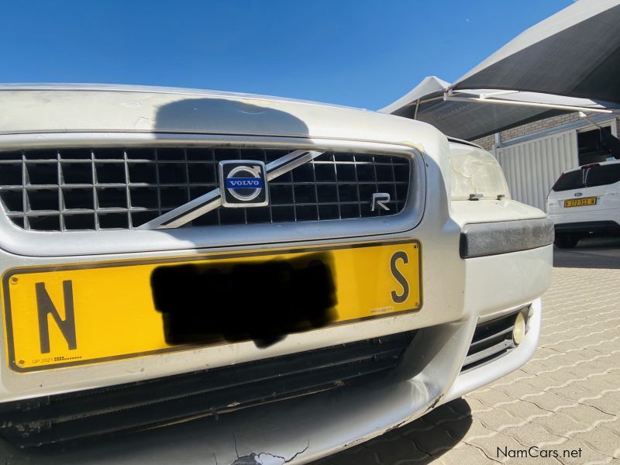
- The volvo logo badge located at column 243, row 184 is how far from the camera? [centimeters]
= 86.4
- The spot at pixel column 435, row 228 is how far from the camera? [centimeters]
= 99.4
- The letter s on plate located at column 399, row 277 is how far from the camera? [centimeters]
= 95.5
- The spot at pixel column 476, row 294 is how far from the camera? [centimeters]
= 101.6
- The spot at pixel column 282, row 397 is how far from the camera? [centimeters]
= 94.4
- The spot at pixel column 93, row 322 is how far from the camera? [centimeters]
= 77.6
